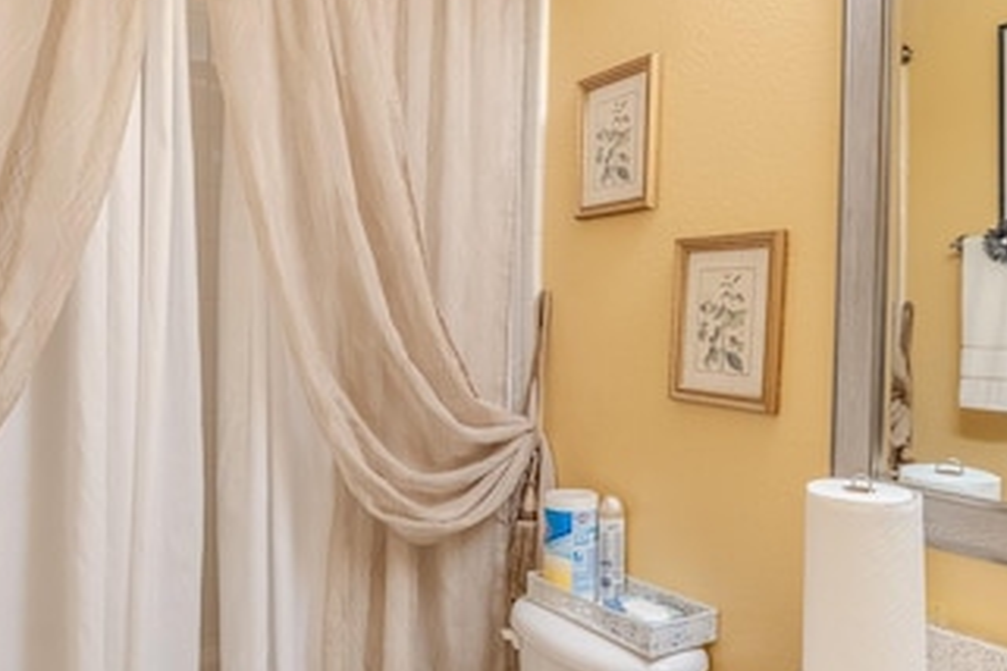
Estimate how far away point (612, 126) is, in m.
1.558
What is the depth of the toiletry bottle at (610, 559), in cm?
146.6
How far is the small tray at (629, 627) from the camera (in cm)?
132.3
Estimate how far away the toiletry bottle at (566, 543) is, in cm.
147.8
